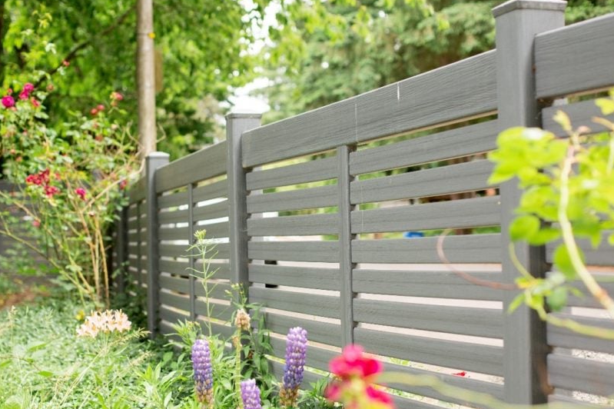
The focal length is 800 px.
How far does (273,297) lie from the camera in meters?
3.97

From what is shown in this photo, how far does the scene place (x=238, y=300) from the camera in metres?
4.31

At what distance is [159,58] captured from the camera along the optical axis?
8.35 metres

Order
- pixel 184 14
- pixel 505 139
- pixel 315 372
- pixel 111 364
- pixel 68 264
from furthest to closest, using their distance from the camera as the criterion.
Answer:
1. pixel 184 14
2. pixel 68 264
3. pixel 111 364
4. pixel 315 372
5. pixel 505 139

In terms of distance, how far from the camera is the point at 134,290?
292 inches

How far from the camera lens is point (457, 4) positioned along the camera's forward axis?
53.2 ft

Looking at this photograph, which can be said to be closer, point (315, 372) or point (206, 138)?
point (315, 372)

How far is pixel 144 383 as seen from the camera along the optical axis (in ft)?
12.6

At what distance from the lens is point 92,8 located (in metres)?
11.3

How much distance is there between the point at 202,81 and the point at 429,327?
1157 cm

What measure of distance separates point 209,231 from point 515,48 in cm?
290

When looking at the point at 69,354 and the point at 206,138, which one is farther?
the point at 206,138

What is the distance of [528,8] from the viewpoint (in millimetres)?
2288

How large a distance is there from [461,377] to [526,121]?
33.5 inches

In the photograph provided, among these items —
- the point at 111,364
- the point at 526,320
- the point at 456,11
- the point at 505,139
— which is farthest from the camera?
the point at 456,11

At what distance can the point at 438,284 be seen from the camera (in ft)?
8.66

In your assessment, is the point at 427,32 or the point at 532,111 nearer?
the point at 532,111

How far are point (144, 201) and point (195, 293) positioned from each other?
2.16 metres

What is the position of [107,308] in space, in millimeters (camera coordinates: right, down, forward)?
(-1790, 933, 7060)

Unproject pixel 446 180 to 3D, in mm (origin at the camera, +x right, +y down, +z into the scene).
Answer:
(451, -78, 2587)

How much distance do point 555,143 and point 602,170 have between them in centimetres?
11

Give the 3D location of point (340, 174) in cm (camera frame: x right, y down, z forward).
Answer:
(14, -12, 327)

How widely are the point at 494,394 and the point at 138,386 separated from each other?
2.15 meters
